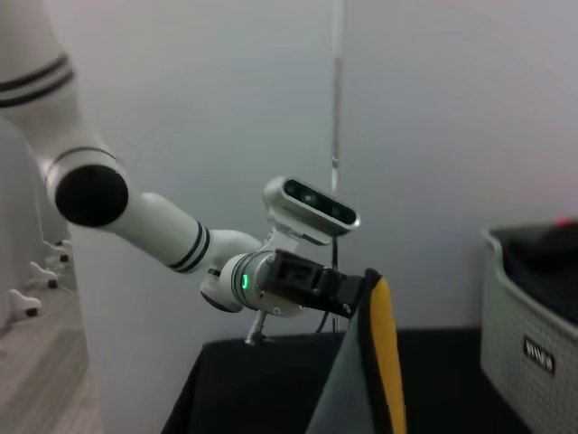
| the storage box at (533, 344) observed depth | 0.575 metres |
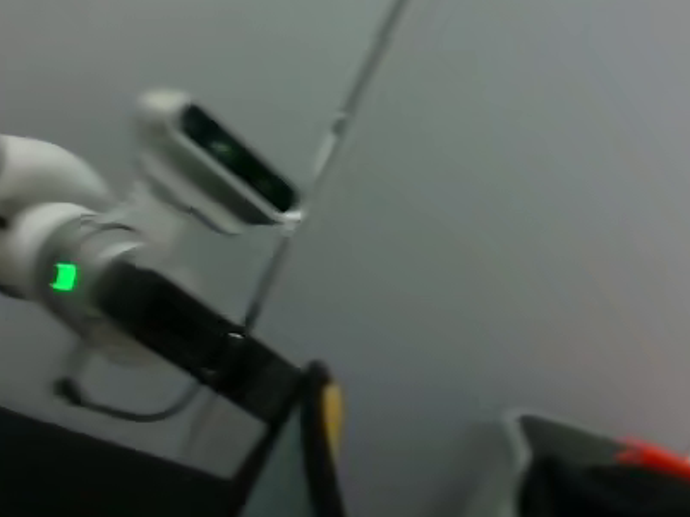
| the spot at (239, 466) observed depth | 0.846 metres |
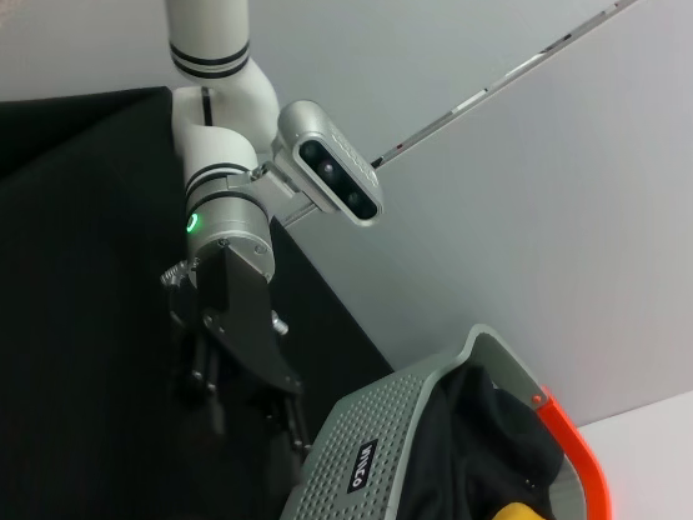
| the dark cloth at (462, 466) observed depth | 0.628 metres |
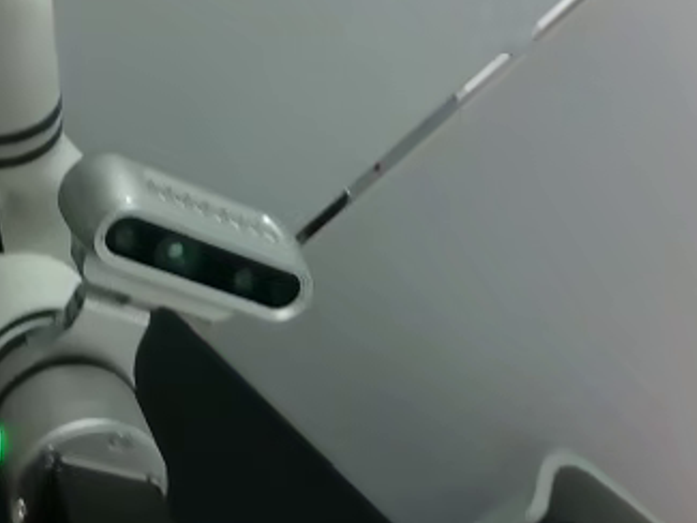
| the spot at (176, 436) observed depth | 0.816 metres |
